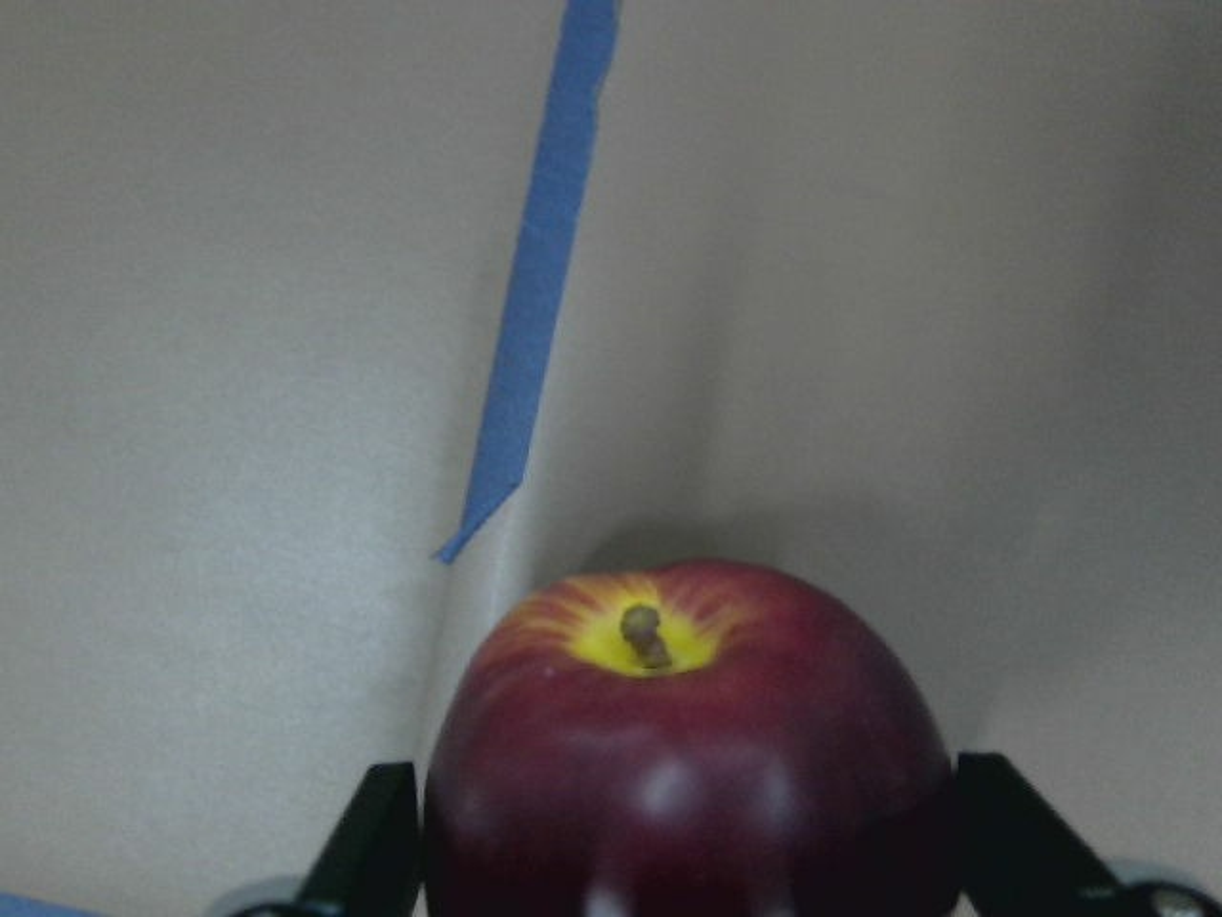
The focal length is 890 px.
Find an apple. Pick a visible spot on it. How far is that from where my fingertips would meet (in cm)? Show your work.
Where the fingertips would meet: at (680, 778), depth ≈ 16.0 cm
Apple: at (690, 736), depth ≈ 11.7 cm
Ahead = object depth - fingertip depth = 11.7 - 16.0 = -4.3 cm
Right of the fingertips ≈ -0.2 cm
Down from the fingertips ≈ -2.1 cm
Total distance = sqrt(ahead^2 + right^2 + down^2) = sqrt((-4.3)^2 + (-0.2)^2 + (-2.1)^2) = 4.8 cm
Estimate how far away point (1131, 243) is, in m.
0.16
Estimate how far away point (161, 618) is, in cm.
17.8
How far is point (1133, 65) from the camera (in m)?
0.15
